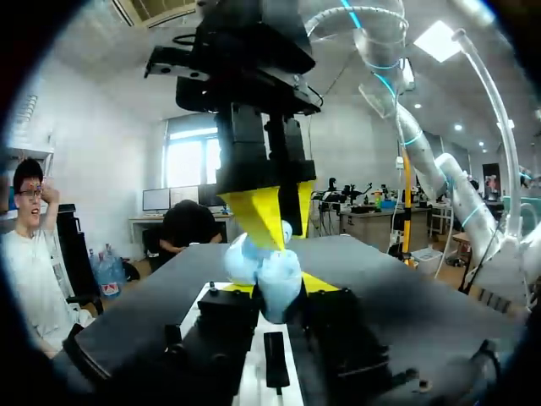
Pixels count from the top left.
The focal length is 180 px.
The depth of the surface at (260, 146) is 0.08 m.
The surface at (145, 174) lies at roughly 2.42 m from the camera.
Of the two, the surface at (365, 134) and the surface at (158, 271), the farther is the surface at (365, 134).
Measured from the camera, the surface at (411, 305) is 0.20 m away.
The z-distance from the camera to the surface at (389, 177) is 2.82 m.
